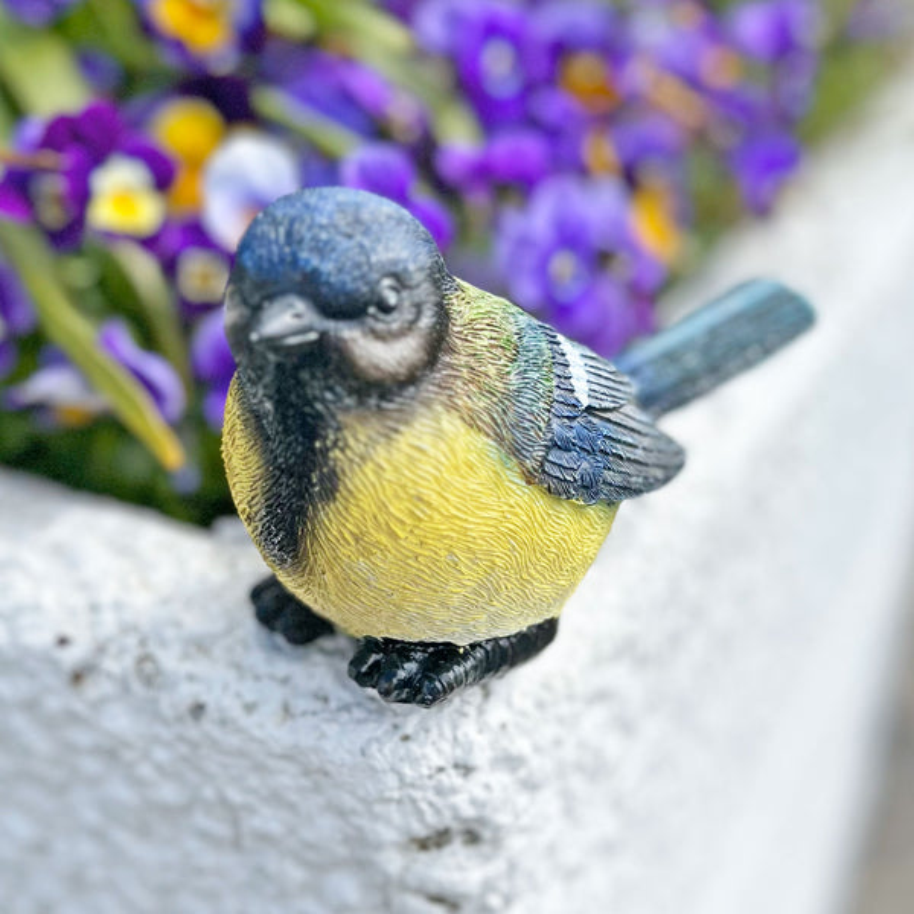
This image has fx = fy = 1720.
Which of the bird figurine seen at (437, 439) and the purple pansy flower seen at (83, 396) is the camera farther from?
the purple pansy flower

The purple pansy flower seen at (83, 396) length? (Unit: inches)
1.5 in

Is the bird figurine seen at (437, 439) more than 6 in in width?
no

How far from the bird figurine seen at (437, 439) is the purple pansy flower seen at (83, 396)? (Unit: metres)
0.146 m

